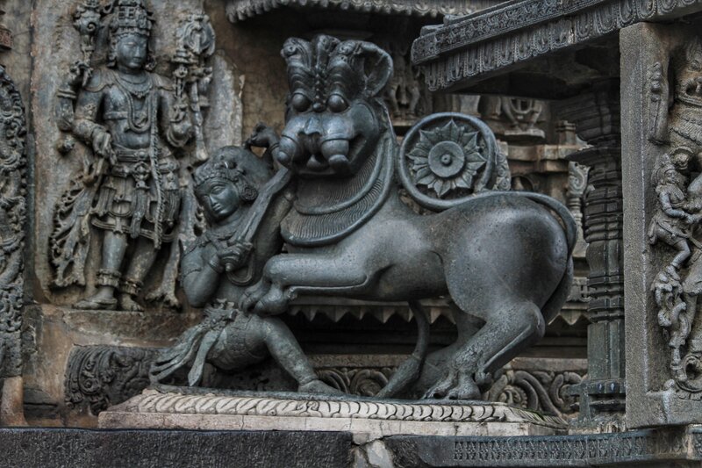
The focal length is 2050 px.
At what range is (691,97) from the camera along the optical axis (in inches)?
376

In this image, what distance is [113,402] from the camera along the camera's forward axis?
12.5 metres

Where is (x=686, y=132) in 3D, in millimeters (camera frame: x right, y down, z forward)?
(1543, -468, 9445)

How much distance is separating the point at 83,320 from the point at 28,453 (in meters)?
2.60

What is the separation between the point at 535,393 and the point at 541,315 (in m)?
2.23

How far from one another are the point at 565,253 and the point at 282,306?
1610 millimetres

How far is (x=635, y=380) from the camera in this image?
366 inches

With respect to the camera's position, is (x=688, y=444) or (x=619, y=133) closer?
(x=688, y=444)

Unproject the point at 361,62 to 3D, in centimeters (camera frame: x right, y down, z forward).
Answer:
(6, -97, 1162)

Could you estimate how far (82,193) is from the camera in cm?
1290

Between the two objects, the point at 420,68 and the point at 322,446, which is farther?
the point at 420,68

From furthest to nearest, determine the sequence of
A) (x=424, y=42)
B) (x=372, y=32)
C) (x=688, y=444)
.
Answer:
(x=372, y=32)
(x=424, y=42)
(x=688, y=444)

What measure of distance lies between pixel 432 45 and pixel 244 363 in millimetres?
2082

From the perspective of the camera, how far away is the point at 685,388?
9.18m

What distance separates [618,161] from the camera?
11.7 meters

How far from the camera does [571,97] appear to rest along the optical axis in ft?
38.7

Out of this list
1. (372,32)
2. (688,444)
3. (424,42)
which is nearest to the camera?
(688,444)

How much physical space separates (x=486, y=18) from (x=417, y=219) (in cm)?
118

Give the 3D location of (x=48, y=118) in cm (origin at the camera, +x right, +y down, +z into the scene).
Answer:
(-191, -72, 1295)

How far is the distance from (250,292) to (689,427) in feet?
10.8

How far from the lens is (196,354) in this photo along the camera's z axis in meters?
11.6

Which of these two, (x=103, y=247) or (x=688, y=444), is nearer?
(x=688, y=444)

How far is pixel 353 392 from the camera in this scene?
12.8m
